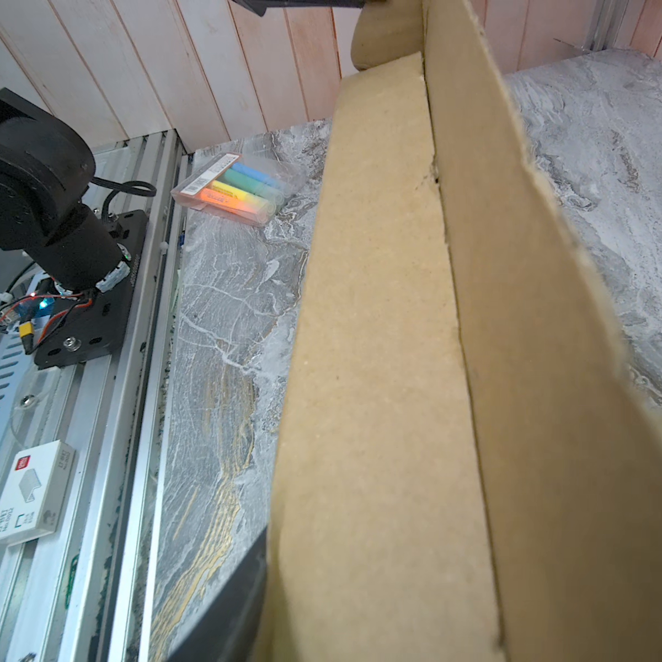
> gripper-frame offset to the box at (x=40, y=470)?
Left: 0.223 metres, down: 0.108 metres and forward: 0.122 metres
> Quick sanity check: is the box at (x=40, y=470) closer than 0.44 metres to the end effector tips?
Yep
